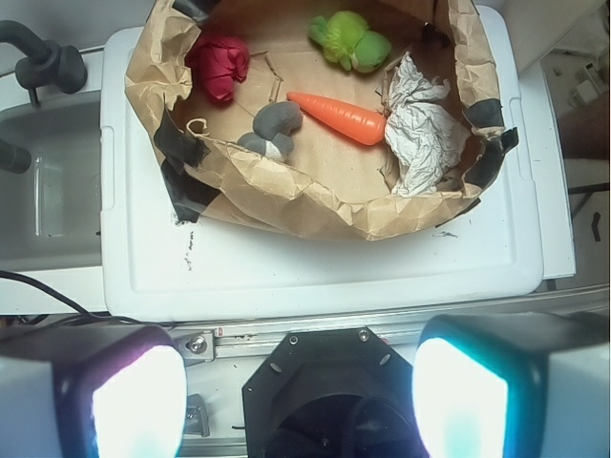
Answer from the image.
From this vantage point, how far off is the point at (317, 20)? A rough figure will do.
Looking through the camera, the point at (317, 20) is about 11 inches away.
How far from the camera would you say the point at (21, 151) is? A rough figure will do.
As far as I can tell, the point at (21, 151) is 13 inches from the camera.
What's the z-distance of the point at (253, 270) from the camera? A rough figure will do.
The point at (253, 270) lies at roughly 12 inches from the camera.
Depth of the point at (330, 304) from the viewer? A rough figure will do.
Relative to the camera, the point at (330, 304) sits at a depth of 11 inches.
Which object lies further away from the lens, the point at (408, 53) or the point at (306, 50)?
Of the point at (408, 53) and the point at (306, 50), the one with the larger depth is the point at (306, 50).
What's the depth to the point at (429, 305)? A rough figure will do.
From the lens, the point at (429, 305) is about 12 inches away.
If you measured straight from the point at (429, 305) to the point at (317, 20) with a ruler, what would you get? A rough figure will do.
Between the point at (429, 305) and the point at (317, 20), the distance is 11 inches.
